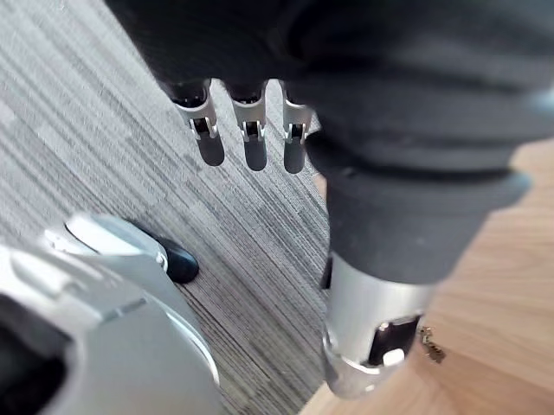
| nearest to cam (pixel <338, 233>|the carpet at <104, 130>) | Pixel <338, 233>. |
